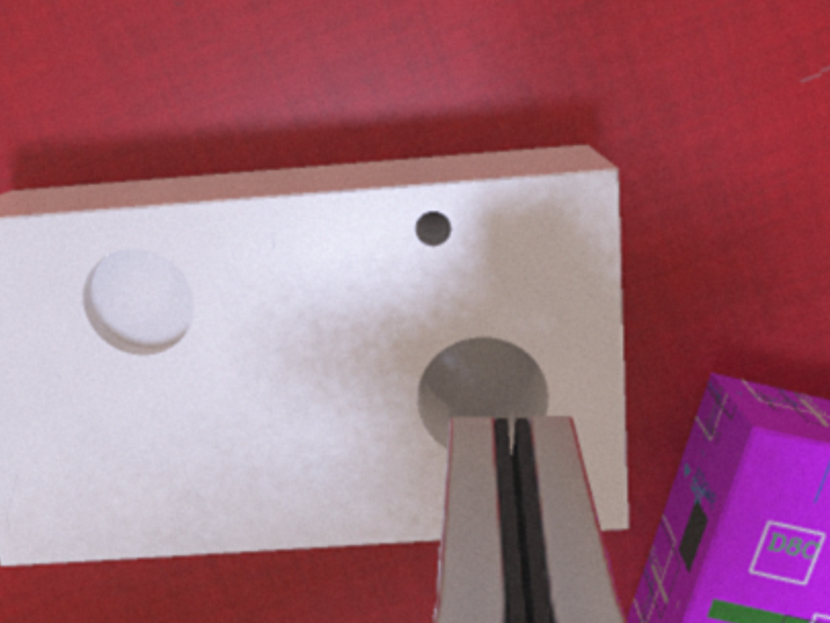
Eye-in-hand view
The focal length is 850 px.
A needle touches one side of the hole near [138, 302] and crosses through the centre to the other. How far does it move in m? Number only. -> 0.023
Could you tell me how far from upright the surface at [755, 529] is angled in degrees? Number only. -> 90
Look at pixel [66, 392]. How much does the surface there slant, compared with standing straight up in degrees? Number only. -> 90
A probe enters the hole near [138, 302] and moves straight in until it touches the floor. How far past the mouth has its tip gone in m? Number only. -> 0.004
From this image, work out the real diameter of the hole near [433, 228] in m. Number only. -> 0.007
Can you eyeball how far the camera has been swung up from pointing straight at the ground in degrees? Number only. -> 18
